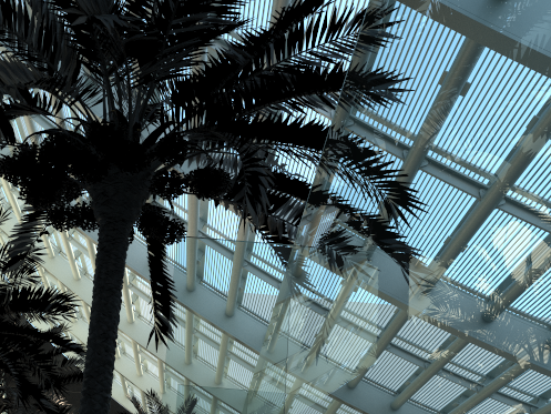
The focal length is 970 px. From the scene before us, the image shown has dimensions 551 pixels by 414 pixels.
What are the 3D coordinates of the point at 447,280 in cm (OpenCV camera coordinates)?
(26, 11, 148)

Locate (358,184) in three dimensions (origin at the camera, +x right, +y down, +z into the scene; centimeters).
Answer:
(21, -5, 248)

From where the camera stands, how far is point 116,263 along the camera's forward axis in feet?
25.1

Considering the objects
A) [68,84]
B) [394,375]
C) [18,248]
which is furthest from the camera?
[18,248]

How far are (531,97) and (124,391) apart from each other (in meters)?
35.8

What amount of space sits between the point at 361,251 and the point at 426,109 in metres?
0.62

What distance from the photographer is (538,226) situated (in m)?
1.10

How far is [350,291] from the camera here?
7.96ft

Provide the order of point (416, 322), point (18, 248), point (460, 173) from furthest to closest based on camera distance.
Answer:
point (18, 248) > point (416, 322) > point (460, 173)

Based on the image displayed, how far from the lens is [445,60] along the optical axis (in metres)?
1.66

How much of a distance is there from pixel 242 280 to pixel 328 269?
1250mm

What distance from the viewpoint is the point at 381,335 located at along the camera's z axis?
1.95 meters

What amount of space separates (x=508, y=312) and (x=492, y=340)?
6 centimetres

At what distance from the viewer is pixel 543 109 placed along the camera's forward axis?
113 centimetres

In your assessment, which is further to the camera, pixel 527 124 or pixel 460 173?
pixel 460 173

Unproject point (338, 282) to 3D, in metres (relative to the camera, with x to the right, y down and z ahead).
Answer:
(0.17, 0.21, 2.66)

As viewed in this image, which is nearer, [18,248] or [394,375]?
[394,375]

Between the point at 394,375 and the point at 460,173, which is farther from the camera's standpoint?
the point at 394,375

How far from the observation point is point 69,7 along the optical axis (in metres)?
7.03

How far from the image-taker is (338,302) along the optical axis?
8.61ft

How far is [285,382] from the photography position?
3.96 metres

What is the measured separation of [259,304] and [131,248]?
639 inches

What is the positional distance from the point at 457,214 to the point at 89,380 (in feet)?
20.2
